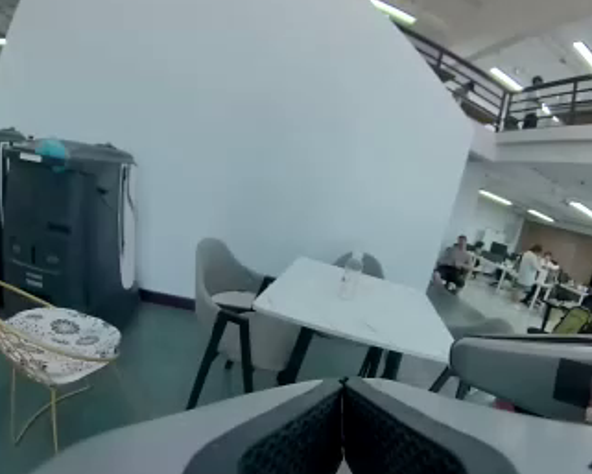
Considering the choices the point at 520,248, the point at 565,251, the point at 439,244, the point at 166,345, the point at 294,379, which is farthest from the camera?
the point at 520,248

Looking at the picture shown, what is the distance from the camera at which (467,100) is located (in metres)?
3.83

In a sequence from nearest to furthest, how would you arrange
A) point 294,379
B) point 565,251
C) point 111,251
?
point 294,379, point 111,251, point 565,251

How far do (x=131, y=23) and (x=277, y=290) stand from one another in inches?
81.26

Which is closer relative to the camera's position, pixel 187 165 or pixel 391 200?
pixel 187 165

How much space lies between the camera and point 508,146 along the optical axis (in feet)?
11.56

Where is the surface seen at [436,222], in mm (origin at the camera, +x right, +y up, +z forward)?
(1249, 136, 2290)

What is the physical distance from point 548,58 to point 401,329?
6.78 metres

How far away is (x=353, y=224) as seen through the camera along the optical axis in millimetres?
2165

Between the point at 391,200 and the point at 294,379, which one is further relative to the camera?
the point at 391,200

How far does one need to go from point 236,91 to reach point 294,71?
1.390 feet

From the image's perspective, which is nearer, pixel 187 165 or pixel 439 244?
pixel 187 165

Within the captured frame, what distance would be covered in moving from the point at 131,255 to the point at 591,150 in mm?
4701

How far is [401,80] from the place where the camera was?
1946 millimetres

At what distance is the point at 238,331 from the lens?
3.547ft

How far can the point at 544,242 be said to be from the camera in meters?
4.74

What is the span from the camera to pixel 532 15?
3.00 m

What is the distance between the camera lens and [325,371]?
5.911ft

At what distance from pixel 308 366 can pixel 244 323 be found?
1.04 m

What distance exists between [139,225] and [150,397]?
1149 millimetres

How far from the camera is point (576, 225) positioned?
4215 mm

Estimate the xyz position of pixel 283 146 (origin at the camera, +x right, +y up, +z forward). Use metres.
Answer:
(-0.101, 0.639, 1.936)

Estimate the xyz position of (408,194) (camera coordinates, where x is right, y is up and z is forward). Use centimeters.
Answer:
(93.2, 36.1, 218.5)
